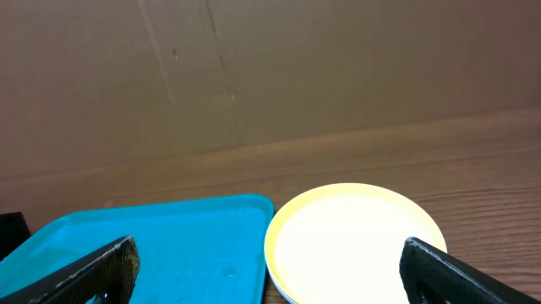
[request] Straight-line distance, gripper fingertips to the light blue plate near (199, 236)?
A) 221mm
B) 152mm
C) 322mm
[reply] C)
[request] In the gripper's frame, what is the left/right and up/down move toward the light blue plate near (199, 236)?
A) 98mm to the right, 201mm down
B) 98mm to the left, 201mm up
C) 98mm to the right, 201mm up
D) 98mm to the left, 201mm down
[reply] D)
